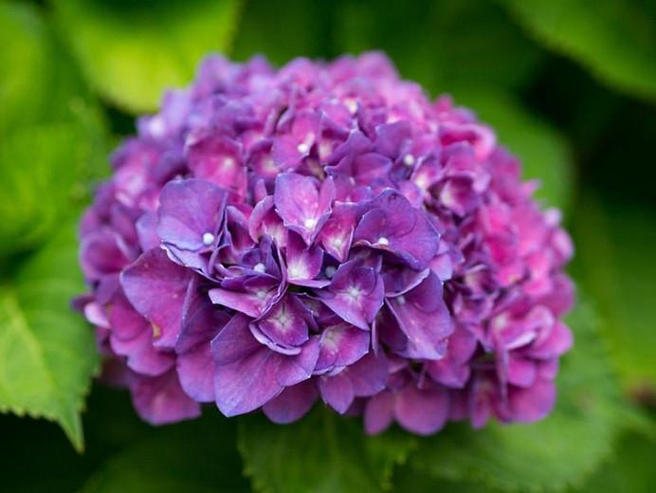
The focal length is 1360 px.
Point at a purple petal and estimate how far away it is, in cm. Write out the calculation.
Location: (254, 369)
Opposite edges: (214, 372), (316, 361)
Apparent size = √((316 - 214)² + (372 - 361)²) = 103 px
Actual size ≈ 2.9 cm
Distance from the camera = focal length · actual size / apparent size = 1360 · 2.9 / 103 = 38.3 cm
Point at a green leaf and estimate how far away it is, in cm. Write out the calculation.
Location: (540, 440)
Opposite edges: (442, 478), (614, 383)
Apparent size = √((614 - 442)² + (478 - 383)²) = 196 px
Actual size ≈ 7.1 cm
Distance from the camera = focal length · actual size / apparent size = 1360 · 7.1 / 196 = 49.3 cm
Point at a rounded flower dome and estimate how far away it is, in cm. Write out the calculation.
Location: (322, 254)
Opposite edges: (87, 216), (569, 296)
Apparent size = √((569 - 87)² + (296 - 216)²) = 489 px
Actual size ≈ 15.0 cm
Distance from the camera = focal length · actual size / apparent size = 1360 · 15.0 / 489 = 41.7 cm
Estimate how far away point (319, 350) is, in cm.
38.9
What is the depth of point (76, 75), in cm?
56.7
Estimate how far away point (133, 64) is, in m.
0.585
